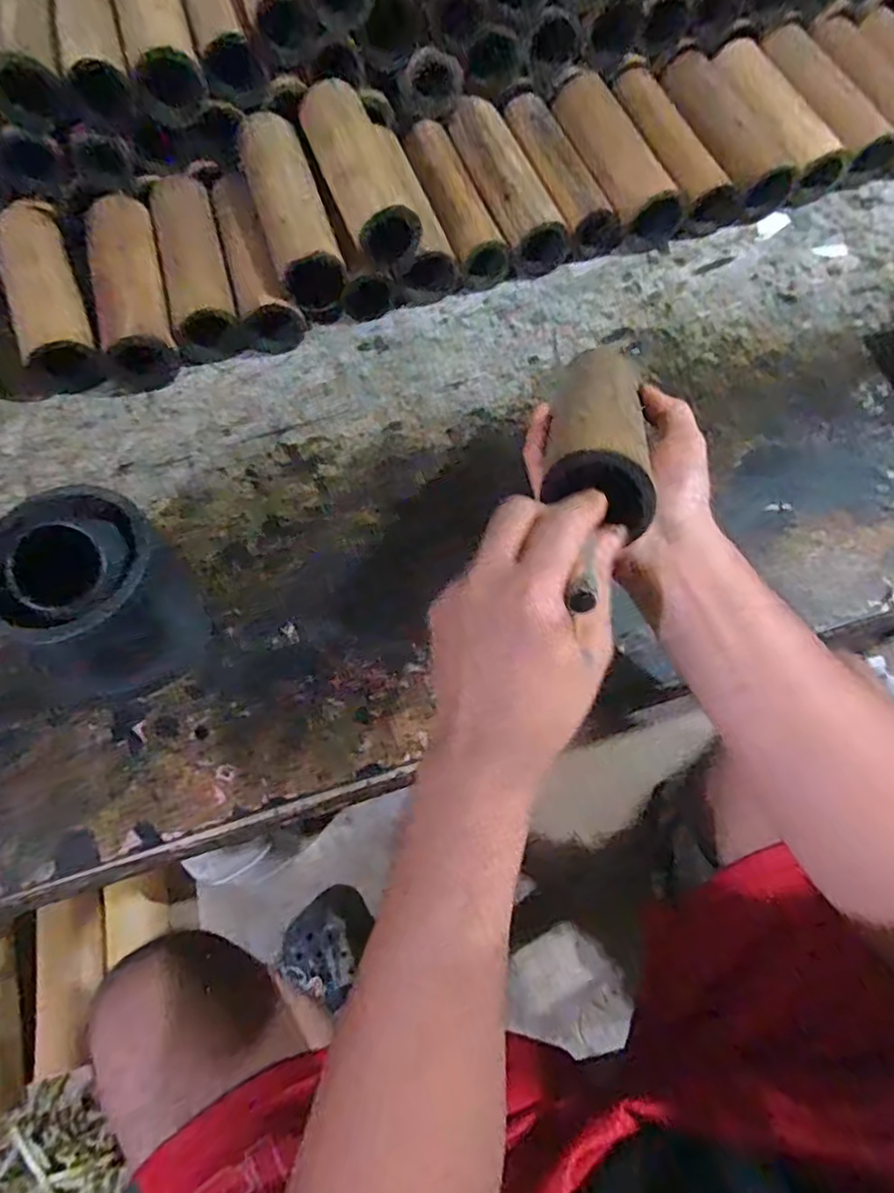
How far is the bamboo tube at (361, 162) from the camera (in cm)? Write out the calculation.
Opposite edges: (314, 85), (402, 261)
True size ≈ 16.3 cm
Size in the image = sqrt((402 - 314)^2 + (261 - 85)^2) = 197 px
Focal length ≈ 650 px
Distance = focal length * true size / size in the image = 650 * 16.3 / 197 = 53.8 cm
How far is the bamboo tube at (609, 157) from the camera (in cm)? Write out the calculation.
Opposite edges: (570, 78), (669, 238)
True size ≈ 17.5 cm
Size in the image = sqrt((669 - 570)^2 + (238 - 78)^2) = 188 px
Distance = focal length * true size / size in the image = 650 * 17.5 / 188 = 60.5 cm
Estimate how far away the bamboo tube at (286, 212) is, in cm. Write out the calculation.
Opposite edges: (256, 112), (325, 311)
True size ≈ 17.5 cm
Size in the image = sqrt((325 - 256)^2 + (311 - 112)^2) = 211 px
Distance = focal length * true size / size in the image = 650 * 17.5 / 211 = 53.9 cm
